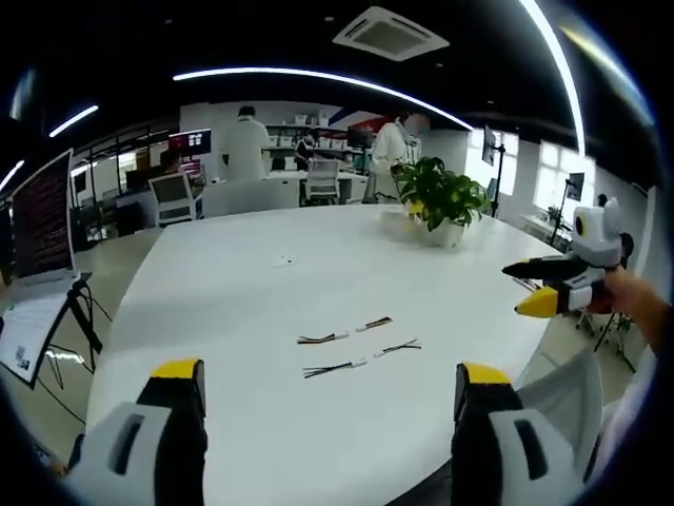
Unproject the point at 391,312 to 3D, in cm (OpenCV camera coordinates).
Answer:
(11.7, 11.1, 44.9)

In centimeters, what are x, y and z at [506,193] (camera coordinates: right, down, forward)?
(436.5, -169.6, 425.0)

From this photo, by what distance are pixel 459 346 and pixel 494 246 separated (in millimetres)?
803

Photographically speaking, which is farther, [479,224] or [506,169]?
[506,169]

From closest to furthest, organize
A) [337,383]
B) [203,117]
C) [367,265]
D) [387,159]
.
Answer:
1. [337,383]
2. [367,265]
3. [387,159]
4. [203,117]

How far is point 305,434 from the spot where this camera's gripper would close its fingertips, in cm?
19.3

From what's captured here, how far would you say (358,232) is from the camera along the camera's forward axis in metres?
0.893

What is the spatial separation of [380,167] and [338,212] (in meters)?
0.743

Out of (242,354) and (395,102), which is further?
(395,102)

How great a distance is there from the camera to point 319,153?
5.393m

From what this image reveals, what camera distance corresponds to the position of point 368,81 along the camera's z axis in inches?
147.91

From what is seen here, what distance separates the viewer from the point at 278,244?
732 mm

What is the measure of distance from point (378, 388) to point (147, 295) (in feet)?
1.853

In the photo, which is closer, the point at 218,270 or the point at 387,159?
the point at 218,270

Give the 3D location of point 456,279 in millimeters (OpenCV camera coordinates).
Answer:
(358, 60, 587)

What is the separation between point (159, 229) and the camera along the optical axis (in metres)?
1.917

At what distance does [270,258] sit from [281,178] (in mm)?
2657

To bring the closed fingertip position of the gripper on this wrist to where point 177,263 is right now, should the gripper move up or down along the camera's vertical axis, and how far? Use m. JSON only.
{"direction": "up", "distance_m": 0.040}

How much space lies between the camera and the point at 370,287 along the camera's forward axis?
53.4 cm

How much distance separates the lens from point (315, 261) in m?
0.634

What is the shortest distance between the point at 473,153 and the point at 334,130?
4.185 m

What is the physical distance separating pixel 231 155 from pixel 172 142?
5.247 feet

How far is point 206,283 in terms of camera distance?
1.612 feet

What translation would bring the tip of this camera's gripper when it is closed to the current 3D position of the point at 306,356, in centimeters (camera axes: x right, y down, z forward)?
(-4.4, 10.7, 21.0)

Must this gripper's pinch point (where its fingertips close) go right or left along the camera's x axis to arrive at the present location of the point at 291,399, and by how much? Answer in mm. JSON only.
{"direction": "left", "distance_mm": 59}

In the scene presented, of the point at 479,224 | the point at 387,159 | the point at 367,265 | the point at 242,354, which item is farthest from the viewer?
the point at 387,159

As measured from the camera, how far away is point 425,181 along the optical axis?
72.3cm
